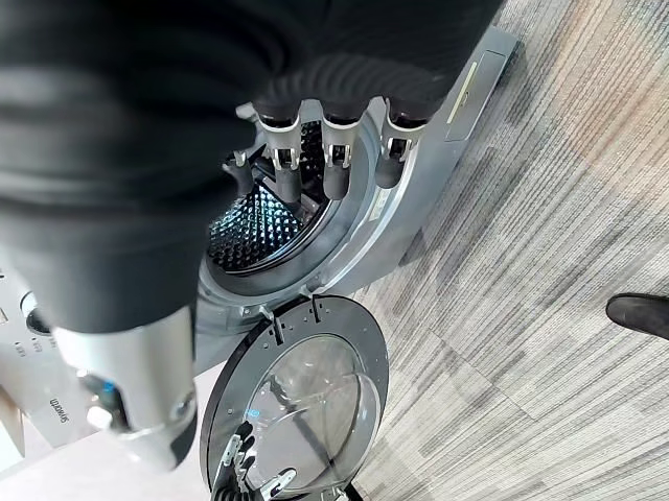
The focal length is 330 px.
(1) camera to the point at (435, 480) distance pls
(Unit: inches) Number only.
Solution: 39
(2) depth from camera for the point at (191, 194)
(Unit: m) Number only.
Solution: 0.06
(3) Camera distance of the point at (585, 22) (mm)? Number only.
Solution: 459
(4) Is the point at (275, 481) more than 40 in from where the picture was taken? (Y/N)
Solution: N
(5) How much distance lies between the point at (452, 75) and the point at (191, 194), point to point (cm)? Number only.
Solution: 7
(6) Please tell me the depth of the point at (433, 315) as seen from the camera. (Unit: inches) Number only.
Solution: 32
